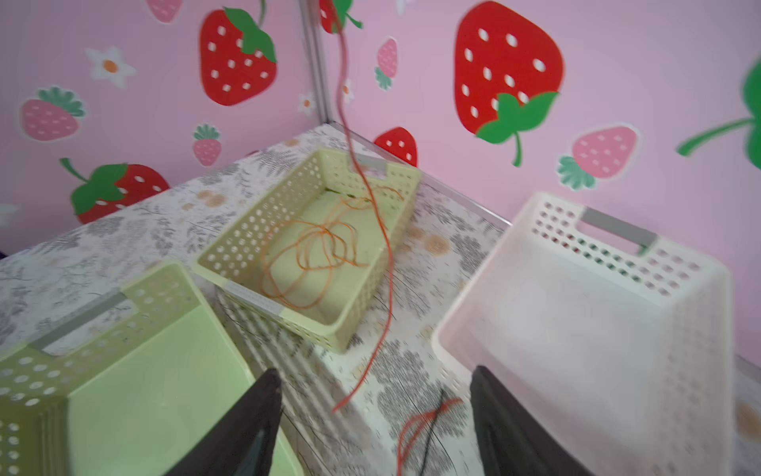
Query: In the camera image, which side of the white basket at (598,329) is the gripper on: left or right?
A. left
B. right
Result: A.
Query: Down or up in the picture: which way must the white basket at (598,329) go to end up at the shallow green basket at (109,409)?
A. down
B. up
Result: A.
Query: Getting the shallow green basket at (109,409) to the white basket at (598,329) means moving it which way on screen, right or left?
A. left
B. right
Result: B.
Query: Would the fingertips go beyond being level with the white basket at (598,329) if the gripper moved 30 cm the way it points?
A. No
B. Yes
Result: B.
